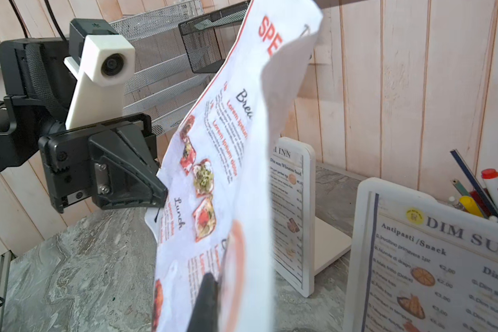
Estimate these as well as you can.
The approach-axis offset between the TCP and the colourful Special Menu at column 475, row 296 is 6.6 centimetres.
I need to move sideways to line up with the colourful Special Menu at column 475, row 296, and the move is 19.0 centimetres to the right.
